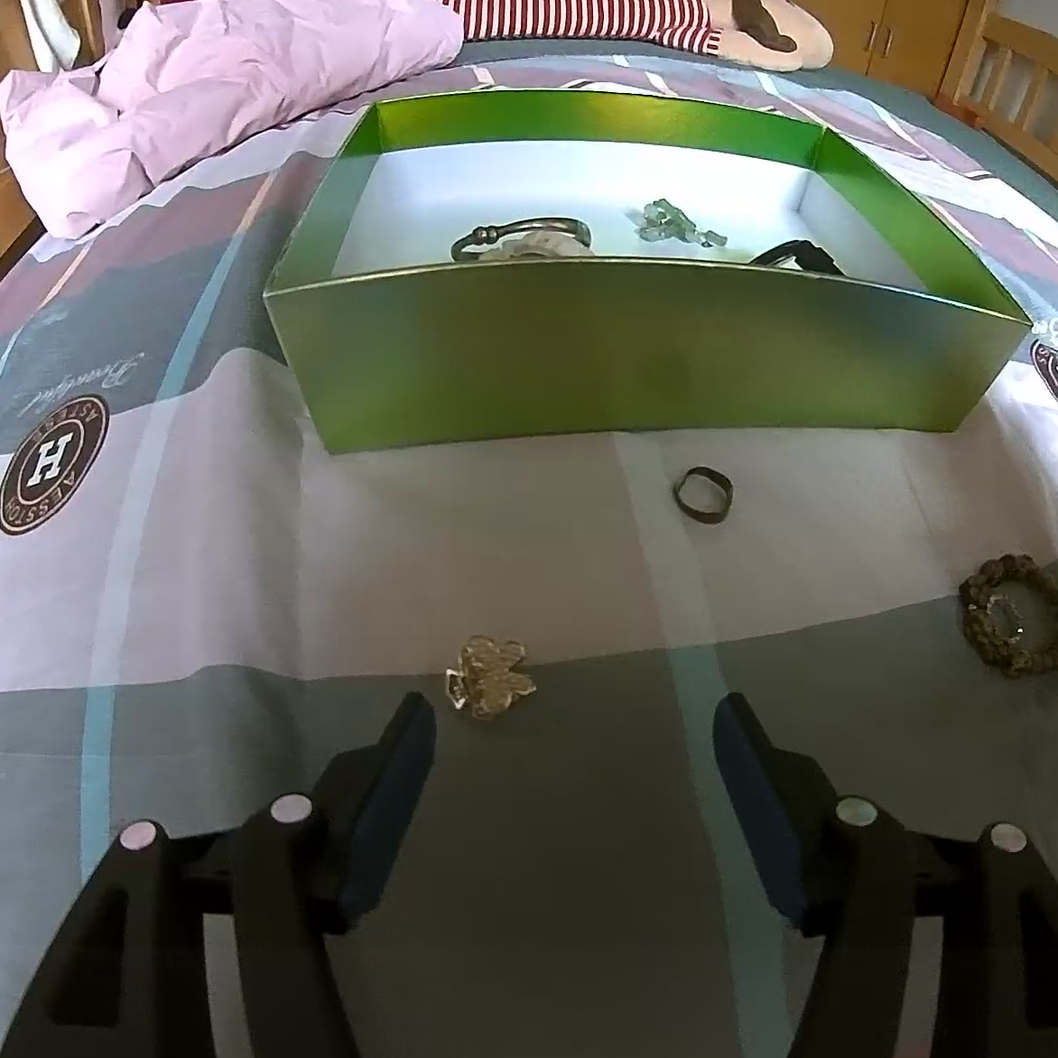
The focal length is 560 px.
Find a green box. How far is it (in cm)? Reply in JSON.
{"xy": [514, 347], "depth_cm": 15.3}
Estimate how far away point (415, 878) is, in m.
0.123
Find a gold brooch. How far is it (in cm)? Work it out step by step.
Pixel: (483, 681)
Endpoints: (476, 636), (497, 715)
Size in the image = sqrt((497 - 476)^2 + (715 - 636)^2) = 82 px
Physical size: about 2.2 cm
Distance = focal length * physical size / size in the image = 560 * 2.2 / 82 = 15.0 cm
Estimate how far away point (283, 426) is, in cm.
18.4
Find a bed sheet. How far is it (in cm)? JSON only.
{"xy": [573, 970], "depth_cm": 11.4}
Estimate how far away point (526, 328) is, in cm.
14.8
